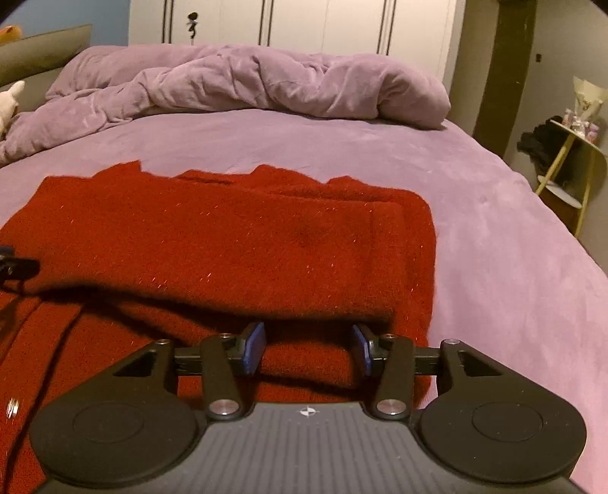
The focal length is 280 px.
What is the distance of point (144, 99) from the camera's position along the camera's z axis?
61.7 centimetres

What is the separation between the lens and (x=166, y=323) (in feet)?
0.444

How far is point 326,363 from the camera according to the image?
0.131 metres

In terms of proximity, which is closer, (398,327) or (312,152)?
(398,327)

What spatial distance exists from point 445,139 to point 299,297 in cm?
65.4

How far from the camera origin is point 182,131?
49.6 cm

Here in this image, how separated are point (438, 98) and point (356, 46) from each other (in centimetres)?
128.9

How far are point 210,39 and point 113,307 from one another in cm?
213.3

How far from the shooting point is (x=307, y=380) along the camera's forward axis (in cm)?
13.2

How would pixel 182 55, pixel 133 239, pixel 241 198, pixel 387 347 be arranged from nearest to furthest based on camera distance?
pixel 387 347
pixel 133 239
pixel 241 198
pixel 182 55

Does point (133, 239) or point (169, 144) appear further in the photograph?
point (169, 144)

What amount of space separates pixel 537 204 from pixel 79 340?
61.8cm

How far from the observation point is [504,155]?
2.213 metres

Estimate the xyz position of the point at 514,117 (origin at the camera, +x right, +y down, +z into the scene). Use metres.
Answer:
(2.046, -1.394, 1.990)

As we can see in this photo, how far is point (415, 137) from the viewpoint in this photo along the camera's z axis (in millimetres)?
555

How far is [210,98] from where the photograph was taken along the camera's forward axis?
24.98 inches

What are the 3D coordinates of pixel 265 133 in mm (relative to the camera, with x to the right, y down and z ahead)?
(-76, -223, 473)

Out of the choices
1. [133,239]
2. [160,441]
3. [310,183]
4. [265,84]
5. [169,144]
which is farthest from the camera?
[265,84]

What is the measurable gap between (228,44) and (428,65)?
135.9cm

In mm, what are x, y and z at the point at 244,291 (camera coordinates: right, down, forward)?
(-33, 17, 144)

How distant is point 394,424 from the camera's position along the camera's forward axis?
5.1 centimetres

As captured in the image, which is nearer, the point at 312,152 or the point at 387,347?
the point at 387,347

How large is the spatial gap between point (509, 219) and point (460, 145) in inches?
14.31
